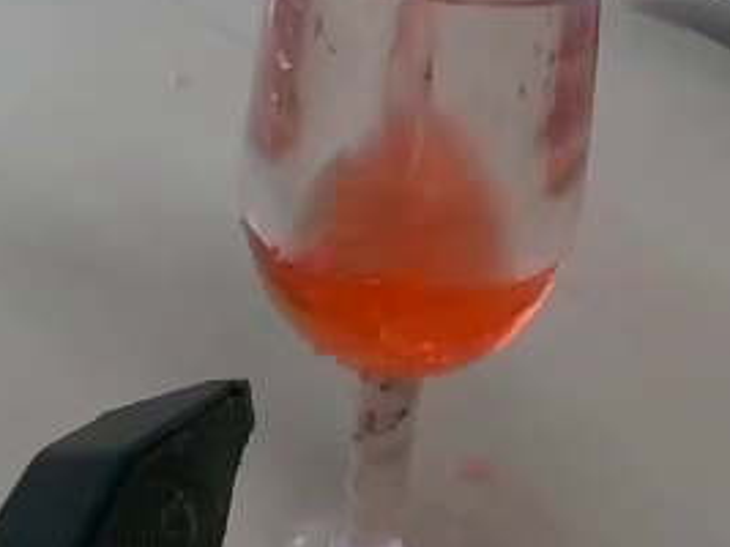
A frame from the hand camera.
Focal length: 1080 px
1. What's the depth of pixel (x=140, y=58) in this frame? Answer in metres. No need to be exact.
0.55 m.
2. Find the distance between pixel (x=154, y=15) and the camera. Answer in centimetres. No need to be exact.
60 cm.
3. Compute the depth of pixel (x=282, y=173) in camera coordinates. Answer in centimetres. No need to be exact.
20 cm.
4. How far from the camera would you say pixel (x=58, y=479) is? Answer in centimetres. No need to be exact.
8 cm.
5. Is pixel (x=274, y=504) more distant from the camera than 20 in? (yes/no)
No.
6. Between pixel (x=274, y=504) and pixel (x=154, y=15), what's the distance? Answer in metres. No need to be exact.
0.36 m.
